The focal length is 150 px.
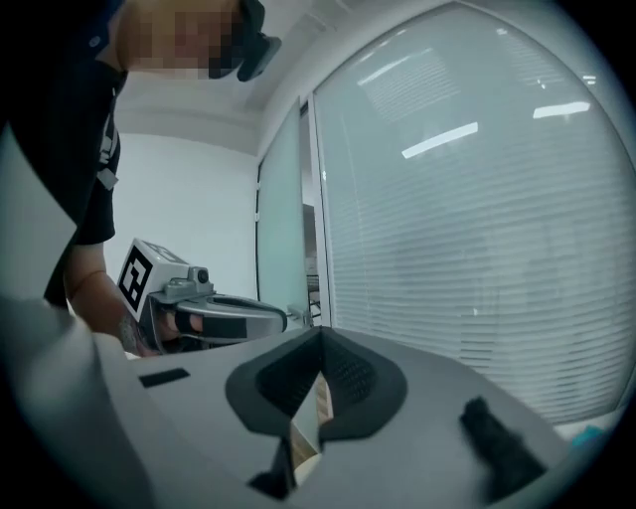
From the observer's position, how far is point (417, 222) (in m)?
0.365

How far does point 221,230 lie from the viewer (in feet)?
4.086

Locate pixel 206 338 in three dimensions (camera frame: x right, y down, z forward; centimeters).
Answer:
(-9.0, 6.8, 9.3)

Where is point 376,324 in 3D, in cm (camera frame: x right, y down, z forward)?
(18.7, 23.3, 44.8)

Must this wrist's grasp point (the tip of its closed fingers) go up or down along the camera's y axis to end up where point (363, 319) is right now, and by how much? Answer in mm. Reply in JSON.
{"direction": "down", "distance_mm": 178}

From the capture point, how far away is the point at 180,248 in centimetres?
103.5

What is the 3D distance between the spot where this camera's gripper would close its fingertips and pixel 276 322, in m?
0.030

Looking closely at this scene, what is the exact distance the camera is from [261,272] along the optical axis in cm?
122.4

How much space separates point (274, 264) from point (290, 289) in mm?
263

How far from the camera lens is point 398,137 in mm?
388

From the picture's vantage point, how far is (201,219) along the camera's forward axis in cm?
115.0

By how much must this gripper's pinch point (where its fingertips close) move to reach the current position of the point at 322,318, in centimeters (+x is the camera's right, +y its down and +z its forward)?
(2.2, 22.7, 50.7)

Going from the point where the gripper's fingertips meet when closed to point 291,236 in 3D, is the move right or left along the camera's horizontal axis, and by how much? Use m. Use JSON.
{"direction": "left", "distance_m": 0.130}

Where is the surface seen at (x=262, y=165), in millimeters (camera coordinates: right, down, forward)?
(-591, -928, 1399)

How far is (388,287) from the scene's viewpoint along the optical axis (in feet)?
1.404

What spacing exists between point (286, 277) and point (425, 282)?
64.1 cm

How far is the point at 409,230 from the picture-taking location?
1.256 ft

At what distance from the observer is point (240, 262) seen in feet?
4.322

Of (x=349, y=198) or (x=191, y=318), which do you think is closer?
(x=191, y=318)

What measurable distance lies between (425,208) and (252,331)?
18.03 inches

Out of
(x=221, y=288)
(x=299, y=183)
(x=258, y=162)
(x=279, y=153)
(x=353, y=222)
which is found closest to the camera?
(x=353, y=222)

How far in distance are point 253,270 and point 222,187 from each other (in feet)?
2.934

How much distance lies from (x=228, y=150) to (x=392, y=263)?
6.305 ft

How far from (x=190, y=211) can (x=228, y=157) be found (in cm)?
71.7

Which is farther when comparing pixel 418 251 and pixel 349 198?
pixel 349 198

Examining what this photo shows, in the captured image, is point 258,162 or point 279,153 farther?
point 258,162

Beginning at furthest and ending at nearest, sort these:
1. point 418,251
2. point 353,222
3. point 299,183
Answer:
point 299,183, point 353,222, point 418,251
